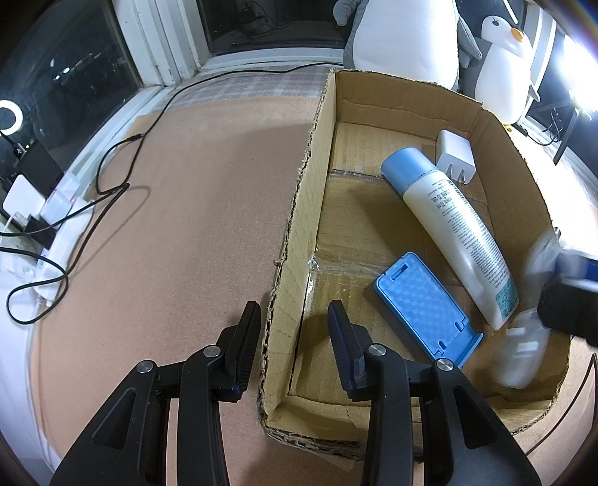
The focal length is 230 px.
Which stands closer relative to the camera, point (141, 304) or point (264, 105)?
point (141, 304)

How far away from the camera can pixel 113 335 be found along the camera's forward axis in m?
0.131

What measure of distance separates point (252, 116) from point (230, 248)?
0.553 feet

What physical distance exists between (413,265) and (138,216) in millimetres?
230

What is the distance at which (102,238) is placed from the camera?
0.173 m

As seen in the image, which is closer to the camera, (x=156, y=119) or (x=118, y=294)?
(x=118, y=294)

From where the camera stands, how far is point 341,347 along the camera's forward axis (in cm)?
8.5

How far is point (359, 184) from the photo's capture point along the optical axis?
0.555ft

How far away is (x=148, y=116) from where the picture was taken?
10.63 inches

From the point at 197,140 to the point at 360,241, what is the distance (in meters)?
0.205

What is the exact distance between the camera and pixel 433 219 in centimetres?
12.3

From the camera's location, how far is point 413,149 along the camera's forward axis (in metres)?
0.145

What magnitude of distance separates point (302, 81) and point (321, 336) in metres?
0.338

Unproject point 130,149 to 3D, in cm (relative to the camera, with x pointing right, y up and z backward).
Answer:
(-22.4, 13.5, -23.4)

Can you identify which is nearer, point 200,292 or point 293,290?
point 293,290

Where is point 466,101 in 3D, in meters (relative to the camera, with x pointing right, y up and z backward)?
(0.170, 0.146, -0.144)

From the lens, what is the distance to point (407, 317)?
0.376ft

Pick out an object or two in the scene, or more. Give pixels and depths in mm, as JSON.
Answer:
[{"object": "open brown cardboard box", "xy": [299, 209], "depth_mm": 98}]
